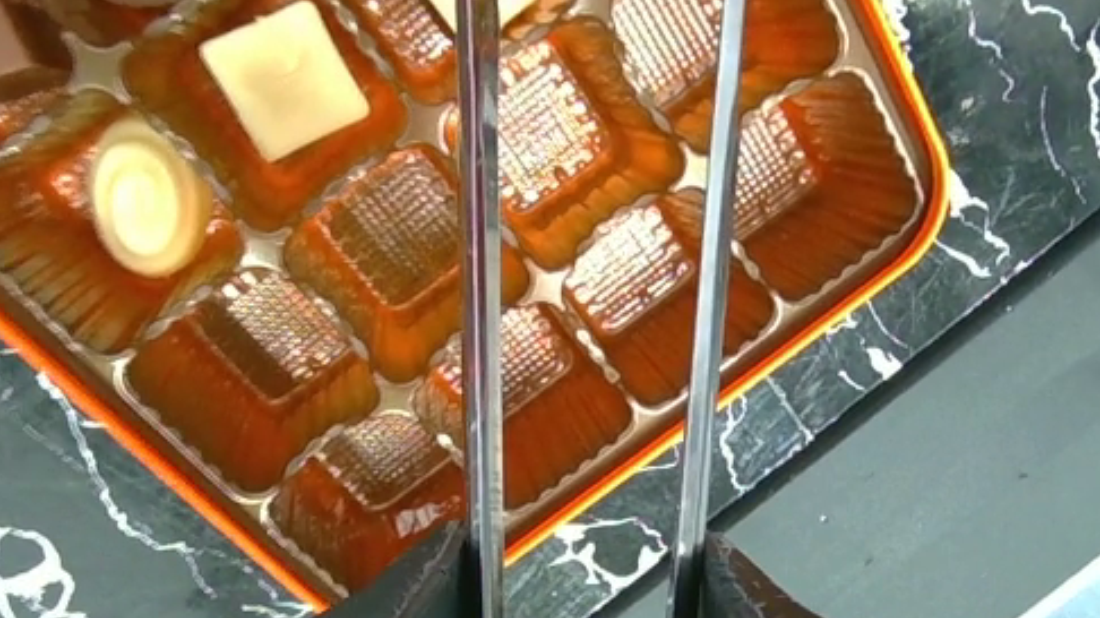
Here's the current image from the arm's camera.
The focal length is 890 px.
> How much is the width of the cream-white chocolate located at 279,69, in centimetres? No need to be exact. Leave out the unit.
3
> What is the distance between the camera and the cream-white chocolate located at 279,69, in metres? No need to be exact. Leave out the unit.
0.19
